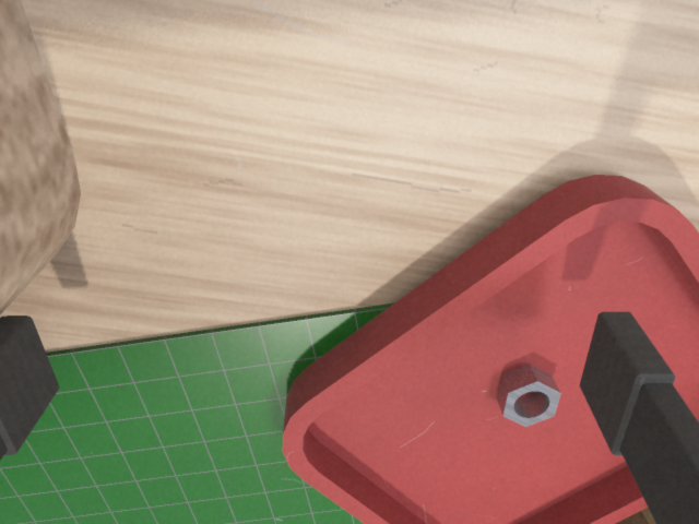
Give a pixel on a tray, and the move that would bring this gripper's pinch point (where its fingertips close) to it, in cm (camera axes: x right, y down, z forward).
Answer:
[448,388], offset (3.2, 1.4, 3.2)

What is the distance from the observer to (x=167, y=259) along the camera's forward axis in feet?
0.407

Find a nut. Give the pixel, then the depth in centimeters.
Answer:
[530, 404], 13.9 centimeters

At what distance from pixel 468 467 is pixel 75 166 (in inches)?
4.90

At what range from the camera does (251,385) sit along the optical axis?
140mm

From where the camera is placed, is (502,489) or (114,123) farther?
(502,489)

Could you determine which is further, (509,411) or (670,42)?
(509,411)

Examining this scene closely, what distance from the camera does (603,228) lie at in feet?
0.387

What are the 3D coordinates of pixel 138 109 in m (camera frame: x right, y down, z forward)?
(-0.041, -0.030, 0.108)

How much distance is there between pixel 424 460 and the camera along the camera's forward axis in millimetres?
151

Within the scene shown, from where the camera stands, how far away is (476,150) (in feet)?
0.373

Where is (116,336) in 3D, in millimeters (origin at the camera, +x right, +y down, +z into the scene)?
(-57, 18, 134)

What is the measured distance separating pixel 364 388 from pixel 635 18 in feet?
0.322

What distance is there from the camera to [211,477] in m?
0.156

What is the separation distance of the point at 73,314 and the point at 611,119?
0.417 feet

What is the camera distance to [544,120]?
111 mm

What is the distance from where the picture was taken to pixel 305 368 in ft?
0.453
